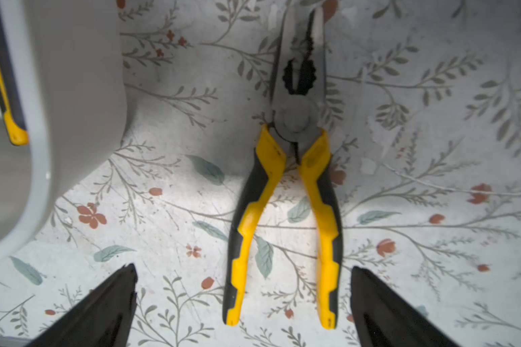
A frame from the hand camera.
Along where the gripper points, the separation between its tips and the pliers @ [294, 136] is 38 mm.
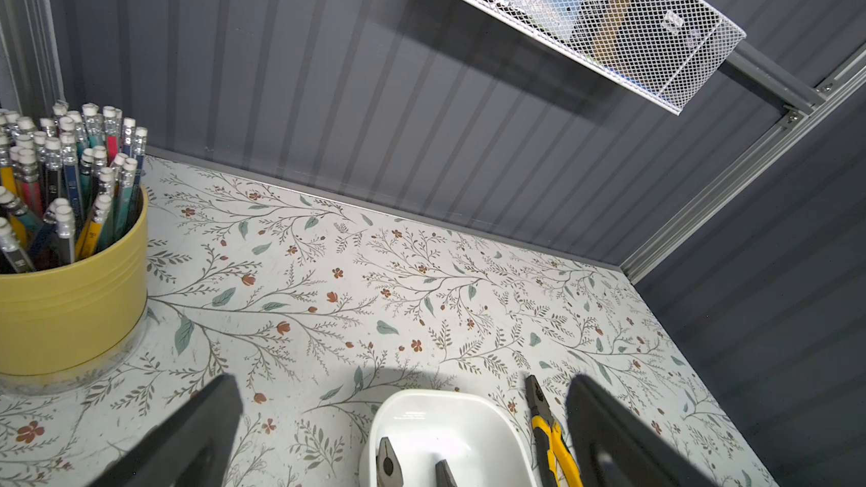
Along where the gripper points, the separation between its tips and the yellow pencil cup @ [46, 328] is 103 mm.
